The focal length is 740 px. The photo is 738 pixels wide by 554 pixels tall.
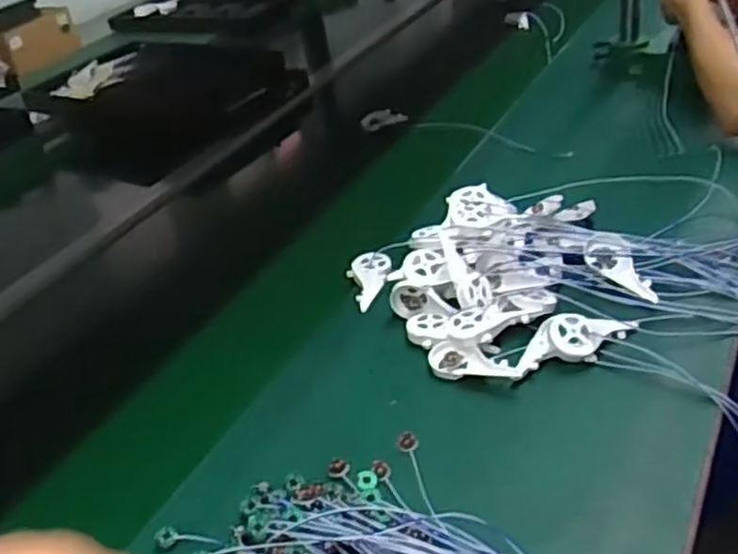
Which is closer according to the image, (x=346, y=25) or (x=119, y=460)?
(x=119, y=460)

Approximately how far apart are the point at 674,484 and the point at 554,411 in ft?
0.398

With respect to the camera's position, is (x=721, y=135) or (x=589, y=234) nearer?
(x=589, y=234)

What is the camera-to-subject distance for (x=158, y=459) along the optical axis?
86.2 cm

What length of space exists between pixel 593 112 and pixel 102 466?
82.5 centimetres

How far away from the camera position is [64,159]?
153.9 cm

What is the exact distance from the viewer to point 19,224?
147.1 cm

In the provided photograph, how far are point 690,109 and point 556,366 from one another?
0.544 meters

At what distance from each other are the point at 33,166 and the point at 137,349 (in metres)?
0.477

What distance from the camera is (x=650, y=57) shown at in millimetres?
1163

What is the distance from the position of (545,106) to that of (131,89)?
0.830m

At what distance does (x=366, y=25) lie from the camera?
225.5 cm

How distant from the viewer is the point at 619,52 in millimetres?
1221

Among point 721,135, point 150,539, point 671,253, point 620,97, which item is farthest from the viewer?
point 620,97

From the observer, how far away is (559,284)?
29.26 inches

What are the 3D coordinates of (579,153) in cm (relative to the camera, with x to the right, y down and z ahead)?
(29.4, -17.2, 103.1)

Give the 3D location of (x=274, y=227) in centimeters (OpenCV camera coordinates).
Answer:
(-21.8, -11.4, 170.8)

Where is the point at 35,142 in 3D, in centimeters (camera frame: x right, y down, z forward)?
(-65.3, -26.2, 145.5)

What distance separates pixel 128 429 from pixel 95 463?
58mm

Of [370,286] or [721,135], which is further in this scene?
[721,135]

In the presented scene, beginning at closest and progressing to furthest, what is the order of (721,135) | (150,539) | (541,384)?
(150,539)
(541,384)
(721,135)

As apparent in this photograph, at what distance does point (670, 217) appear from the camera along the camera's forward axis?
838 millimetres

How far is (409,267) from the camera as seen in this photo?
77.5 cm
